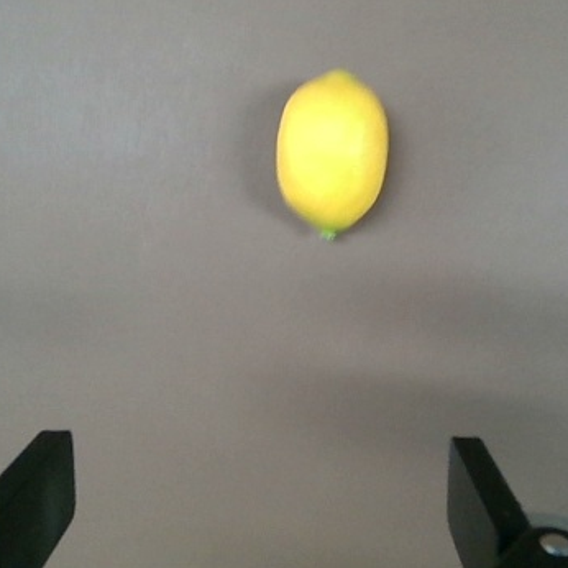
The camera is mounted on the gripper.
To center the gripper on the lemon at (332,146), go left or right?
That's right.

In the wrist cam view, is the lemon at (332,146) up or down from where the gripper points, and by how much?
Just 8.9 centimeters up.

Tell me how much farther the gripper must advance to line up with the lemon at (332,146).
About 17.6 centimeters.

